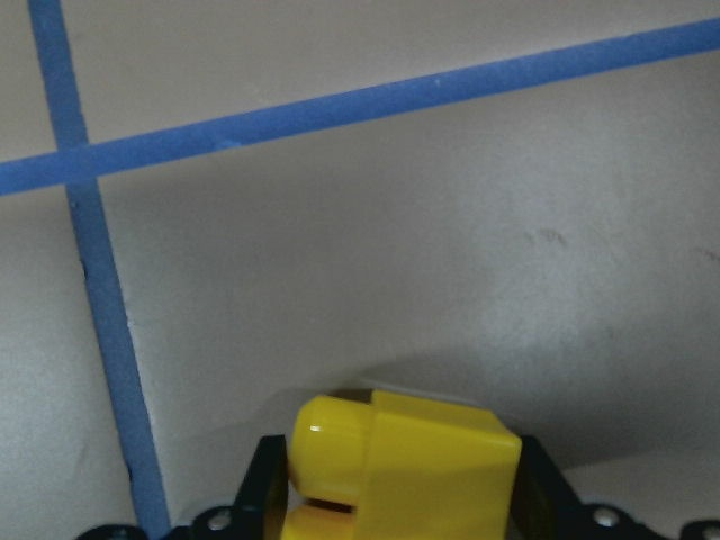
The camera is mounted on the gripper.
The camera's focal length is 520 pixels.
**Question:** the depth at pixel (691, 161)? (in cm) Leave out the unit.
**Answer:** 16.5

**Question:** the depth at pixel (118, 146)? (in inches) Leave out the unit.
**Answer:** 6.4

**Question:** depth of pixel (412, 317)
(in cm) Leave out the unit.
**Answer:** 16.3

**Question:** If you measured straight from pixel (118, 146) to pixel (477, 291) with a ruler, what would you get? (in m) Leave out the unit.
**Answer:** 0.120

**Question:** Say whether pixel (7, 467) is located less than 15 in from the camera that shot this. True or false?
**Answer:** true

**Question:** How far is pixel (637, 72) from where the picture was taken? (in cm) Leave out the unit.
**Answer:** 16.5

